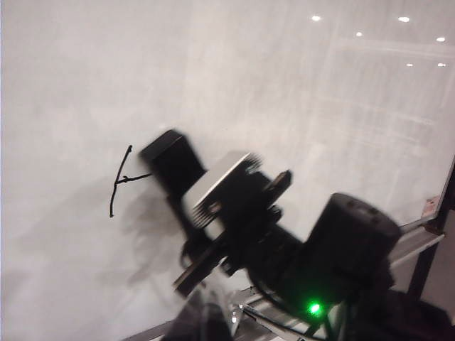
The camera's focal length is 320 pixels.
Q1. If the gripper stays put, does the black scribble at x=117, y=182 need to shift left to align with it?
A1. no

Q2. camera frame: the location of the dark block at x=170, y=160 relative to the black scribble at x=117, y=182, as left/right, up/down, forward/back distances? No need to be exact.
A2. right by 6 cm, then up by 2 cm, then forward by 0 cm

